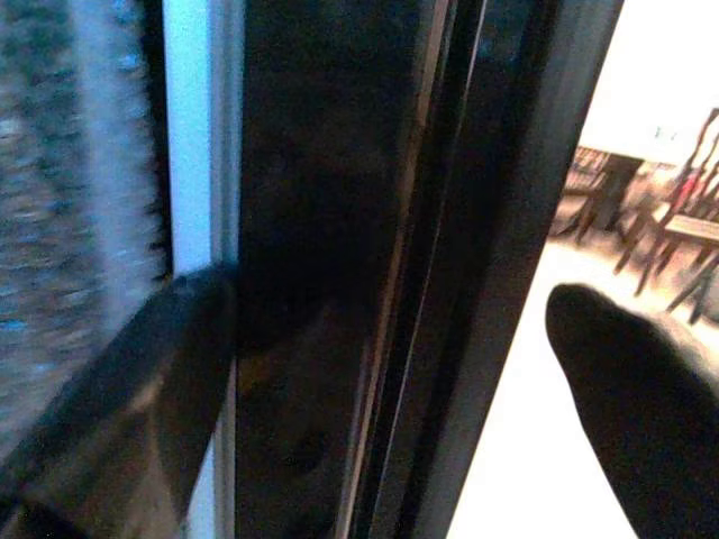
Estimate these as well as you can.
**From the camera, how far is pixel (400, 81) in metres? Digits only.**
0.074

**Which is nearer in depth, pixel (686, 498) or pixel (415, 321)?**
pixel (686, 498)

**depth of pixel (237, 392)
(in metres) Digits only.**
0.100

